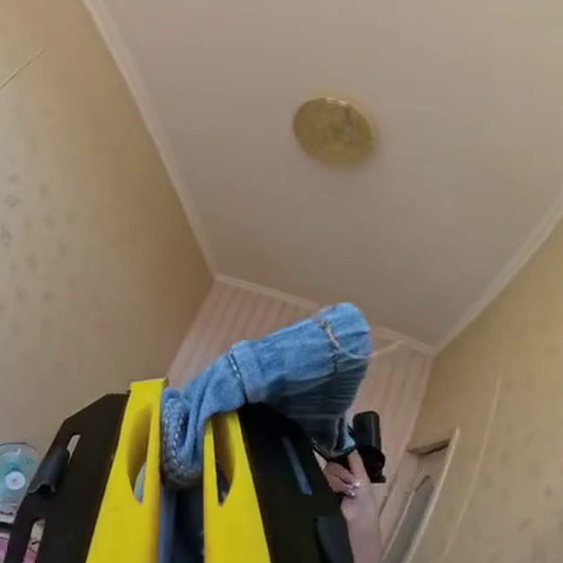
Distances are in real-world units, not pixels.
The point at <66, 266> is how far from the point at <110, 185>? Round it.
approximately 56 centimetres
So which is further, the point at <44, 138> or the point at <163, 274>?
the point at <163, 274>
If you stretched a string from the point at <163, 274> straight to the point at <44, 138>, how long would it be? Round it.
approximately 150 centimetres
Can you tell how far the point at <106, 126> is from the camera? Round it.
approximately 176 centimetres
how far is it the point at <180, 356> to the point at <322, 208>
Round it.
approximately 199 centimetres
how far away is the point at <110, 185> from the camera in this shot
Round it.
approximately 192 centimetres
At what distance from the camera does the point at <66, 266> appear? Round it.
approximately 172 centimetres
